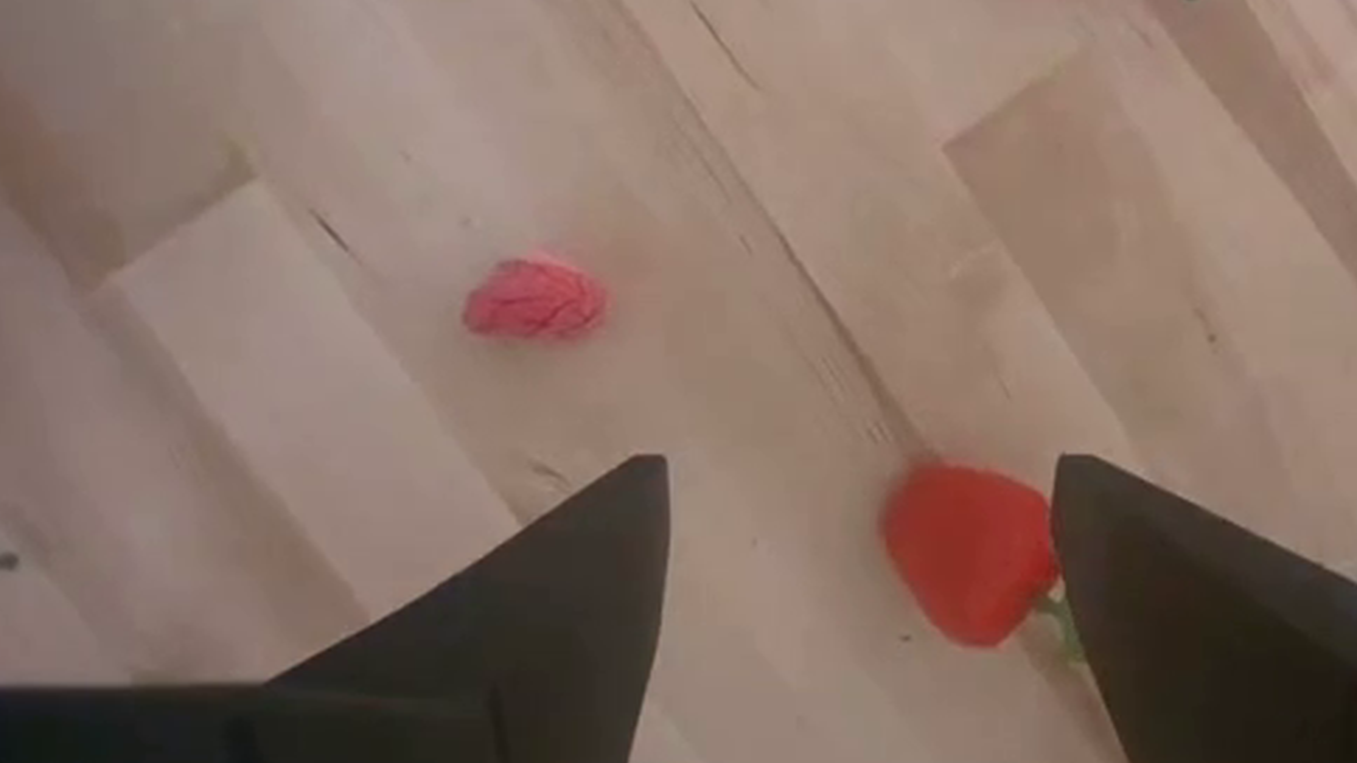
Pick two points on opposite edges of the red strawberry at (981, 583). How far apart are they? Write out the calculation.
Physical span ≈ 4.1 cm
Opposite edges: (974, 647), (996, 472)
Span in the image = √((996 − 974)² + (647 − 472)²) = 176 px
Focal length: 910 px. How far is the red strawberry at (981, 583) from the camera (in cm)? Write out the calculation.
Depth = focal length × physical span ÷ span in the image = 910 × 4.1 ÷ 176 = 21.2 cm
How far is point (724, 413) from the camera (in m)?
0.23
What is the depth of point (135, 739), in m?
0.03
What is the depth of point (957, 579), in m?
0.21
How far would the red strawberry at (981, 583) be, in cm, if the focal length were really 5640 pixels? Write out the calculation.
Depth = focal length × physical span ÷ span in the image = 5640 × 4.1 ÷ 176 = 131.4 cm
